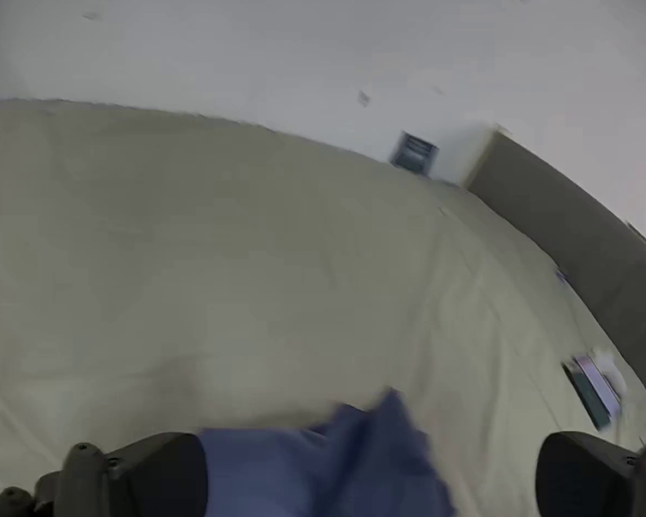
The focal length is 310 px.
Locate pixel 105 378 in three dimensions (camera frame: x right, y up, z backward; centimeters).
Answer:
(-21.3, -10.6, -24.1)

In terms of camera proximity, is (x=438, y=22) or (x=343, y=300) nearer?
(x=343, y=300)

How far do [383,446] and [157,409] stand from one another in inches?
8.44

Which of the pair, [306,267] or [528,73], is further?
[528,73]

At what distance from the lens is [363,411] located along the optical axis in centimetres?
30.2

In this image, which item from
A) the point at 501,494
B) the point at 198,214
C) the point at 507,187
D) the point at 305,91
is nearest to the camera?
the point at 501,494

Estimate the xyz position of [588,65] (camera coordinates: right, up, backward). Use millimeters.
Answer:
(1208, 993, -938)

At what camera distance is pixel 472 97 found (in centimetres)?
104.8

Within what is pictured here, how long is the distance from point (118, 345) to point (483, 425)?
44.4 centimetres

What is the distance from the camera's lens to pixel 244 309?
377mm

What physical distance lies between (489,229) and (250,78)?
0.95 meters

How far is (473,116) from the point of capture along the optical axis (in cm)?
110.5

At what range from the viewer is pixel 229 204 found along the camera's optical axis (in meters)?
0.57

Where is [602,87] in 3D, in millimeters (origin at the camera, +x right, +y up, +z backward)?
(1326, 918, -968)

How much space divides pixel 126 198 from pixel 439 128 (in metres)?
1.10

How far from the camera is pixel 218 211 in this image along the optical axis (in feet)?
1.79

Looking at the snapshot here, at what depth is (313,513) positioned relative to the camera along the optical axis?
0.20 meters

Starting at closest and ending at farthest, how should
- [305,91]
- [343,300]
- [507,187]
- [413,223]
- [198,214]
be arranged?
[343,300] → [198,214] → [413,223] → [305,91] → [507,187]

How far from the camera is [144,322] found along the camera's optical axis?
1.011 feet

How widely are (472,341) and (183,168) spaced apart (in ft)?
2.23

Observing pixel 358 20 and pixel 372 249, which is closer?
pixel 372 249

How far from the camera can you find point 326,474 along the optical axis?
227 millimetres

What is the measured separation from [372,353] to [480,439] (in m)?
0.18
